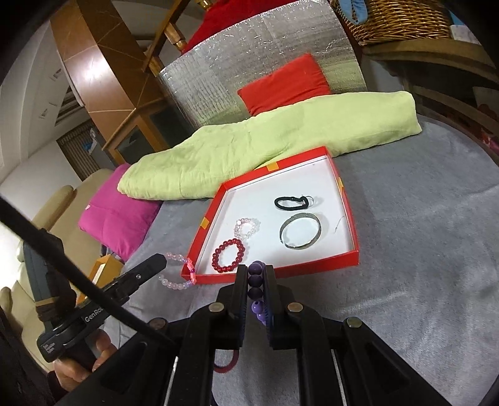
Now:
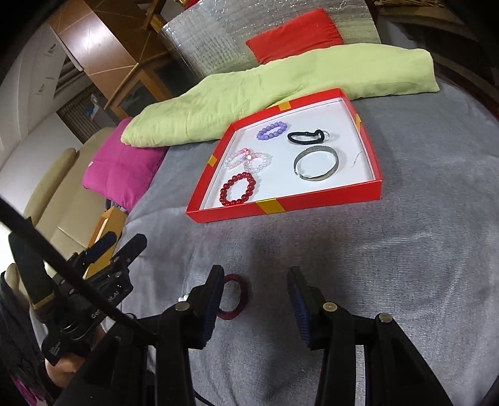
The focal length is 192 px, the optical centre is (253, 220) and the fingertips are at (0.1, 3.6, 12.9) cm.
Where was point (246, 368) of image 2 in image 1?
out of view
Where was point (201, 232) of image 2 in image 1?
[195, 293]
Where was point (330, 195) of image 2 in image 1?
[311, 265]
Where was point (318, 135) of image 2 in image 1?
[303, 201]
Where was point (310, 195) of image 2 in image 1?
[294, 265]
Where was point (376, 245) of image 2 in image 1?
[353, 308]
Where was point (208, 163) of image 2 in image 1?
[200, 226]
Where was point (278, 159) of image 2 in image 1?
[265, 225]
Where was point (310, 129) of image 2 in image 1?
[296, 194]
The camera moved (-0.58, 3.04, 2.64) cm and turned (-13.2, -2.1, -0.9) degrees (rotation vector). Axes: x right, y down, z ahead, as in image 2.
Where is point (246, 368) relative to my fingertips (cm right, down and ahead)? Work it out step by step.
Match in image 1: out of view, so can't triangulate
Depth ≈ 14.4 cm
Right of the camera ≈ -0.6 cm
Down from the camera ≈ 14.3 cm
Offset = (right, down, depth) - fingertips = (-0.6, 14.3, 14.4) - (0.1, 3.6, 12.9) = (-0.7, 10.7, 1.5) cm
Would the fingertips close on that exact spot? no
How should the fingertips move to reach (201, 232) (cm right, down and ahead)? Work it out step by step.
Match in image 1: (195, 293)
Lens distortion: too large to triangulate
Depth ≈ 28.4 cm
Right of the camera ≈ -7.8 cm
Down from the camera ≈ 1.9 cm
Offset = (right, down, depth) - fingertips = (-7.8, 1.9, 28.4) - (0.1, 3.6, 12.9) = (-7.9, -1.7, 15.5) cm
Would the fingertips close on that exact spot? no
